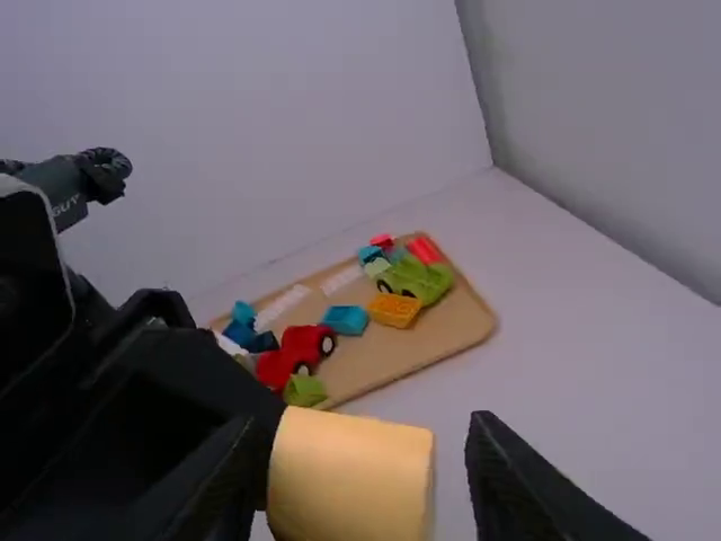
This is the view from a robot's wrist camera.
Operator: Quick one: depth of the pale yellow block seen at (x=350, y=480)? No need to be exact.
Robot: 8 centimeters.
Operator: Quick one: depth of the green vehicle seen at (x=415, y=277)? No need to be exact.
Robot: 54 centimeters.
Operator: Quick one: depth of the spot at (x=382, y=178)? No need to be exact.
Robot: 77 centimeters.
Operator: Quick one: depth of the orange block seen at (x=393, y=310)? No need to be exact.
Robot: 51 centimeters.
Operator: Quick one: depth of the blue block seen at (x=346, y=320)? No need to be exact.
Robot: 53 centimeters.
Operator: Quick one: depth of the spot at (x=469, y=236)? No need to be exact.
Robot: 63 centimeters.
